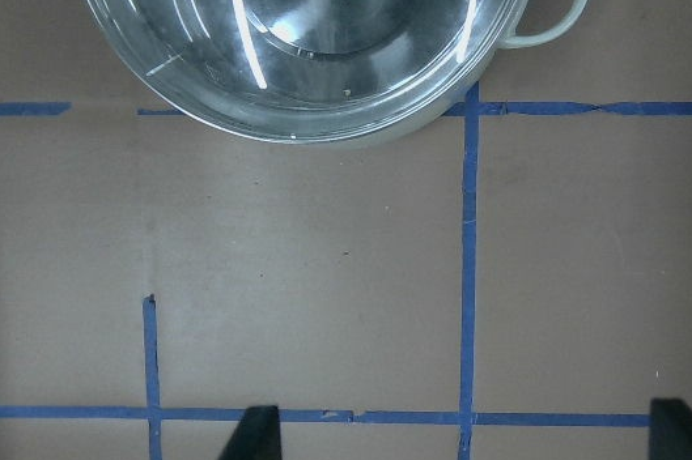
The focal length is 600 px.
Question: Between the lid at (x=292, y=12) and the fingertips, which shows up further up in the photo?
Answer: the lid at (x=292, y=12)

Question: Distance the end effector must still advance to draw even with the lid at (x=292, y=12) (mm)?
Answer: 273

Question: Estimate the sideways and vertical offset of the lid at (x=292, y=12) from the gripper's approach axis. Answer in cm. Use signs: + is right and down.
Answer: [-9.9, -16.1]

